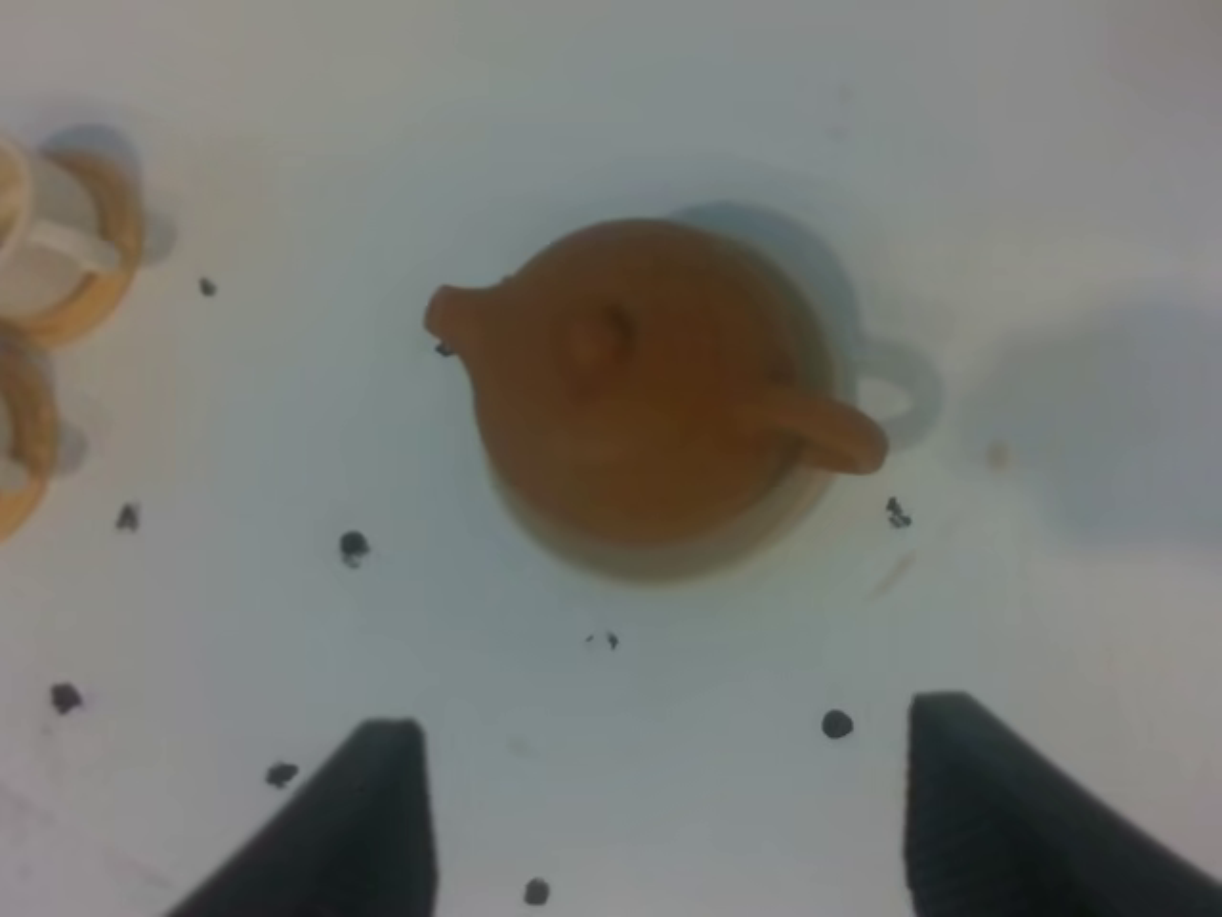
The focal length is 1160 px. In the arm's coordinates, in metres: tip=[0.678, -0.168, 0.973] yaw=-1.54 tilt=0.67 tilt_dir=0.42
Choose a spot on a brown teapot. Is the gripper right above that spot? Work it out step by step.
Brown teapot: at (642, 409)
Spot straight below the gripper: (820, 730)
Offset right in the image ≈ -0.032 m
Offset up in the image ≈ 0.074 m
Image right, in the arm's axes = (cos(yaw), sin(yaw)) = (cos(-1.54), sin(-1.54)) = (0.031, -1.000)
Image up, in the arm's axes = (-sin(yaw), cos(yaw)) = (1.000, 0.031)
Move = offset right · image right + offset up · image up = -0.032 · (0.031, -1.000) + 0.074 · (1.000, 0.031) = (0.073, 0.034) m
New position = tip + move = (0.678, -0.168) + (0.073, 0.034) = (0.751, -0.134) m
Distance to move = √(0.073² + 0.034²) = 0.081 m
Lined up (within 0.02 m)? 0.081 ≥ 0.02, so no
